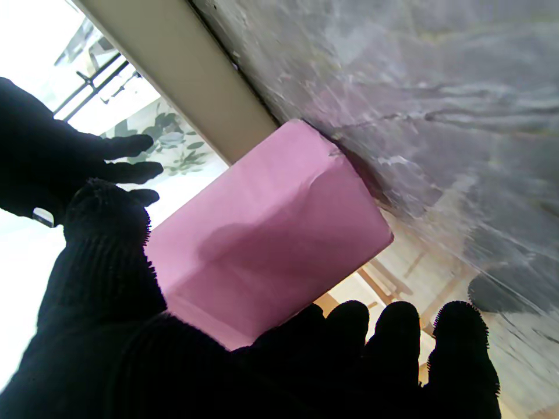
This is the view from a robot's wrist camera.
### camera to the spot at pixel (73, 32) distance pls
approx. 84.6 inches

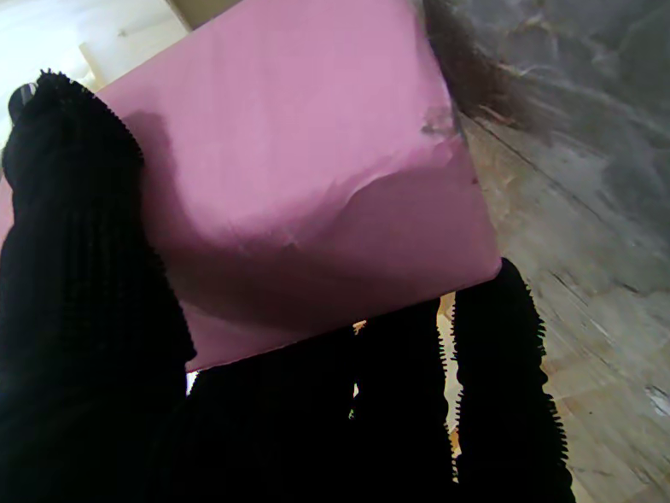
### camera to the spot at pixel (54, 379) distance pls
approx. 2.3 inches

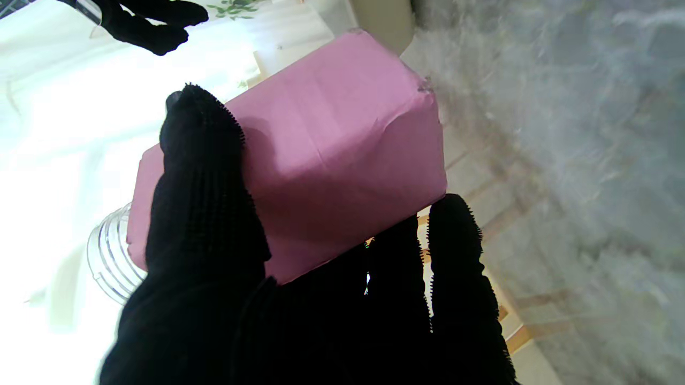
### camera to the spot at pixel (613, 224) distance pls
approx. 4.6 inches

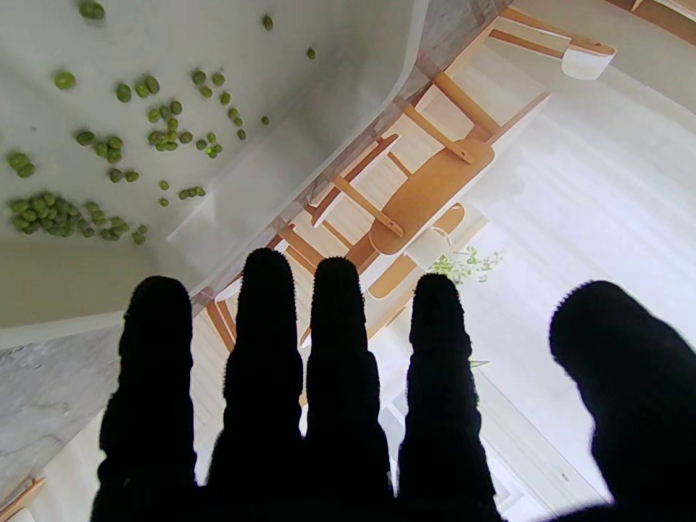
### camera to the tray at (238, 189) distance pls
approx. 10.4 inches

